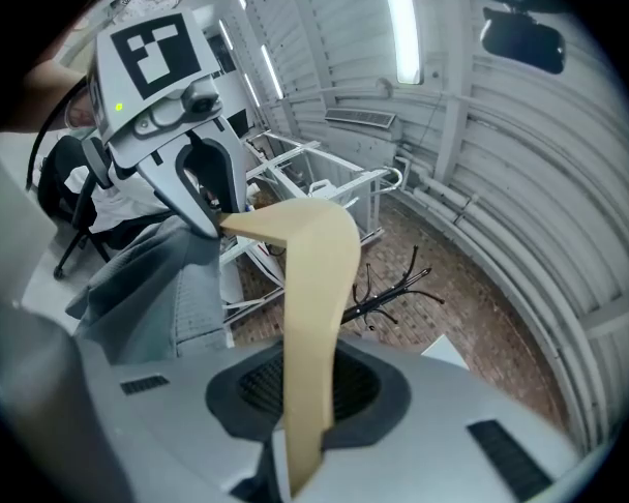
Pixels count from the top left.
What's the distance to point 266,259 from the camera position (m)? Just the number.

1.068

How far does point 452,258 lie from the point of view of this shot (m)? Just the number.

1.122

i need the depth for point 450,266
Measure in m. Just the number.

1.093

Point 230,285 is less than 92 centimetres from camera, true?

No.

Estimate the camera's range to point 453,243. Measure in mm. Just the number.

1185

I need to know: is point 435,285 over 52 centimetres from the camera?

Yes.

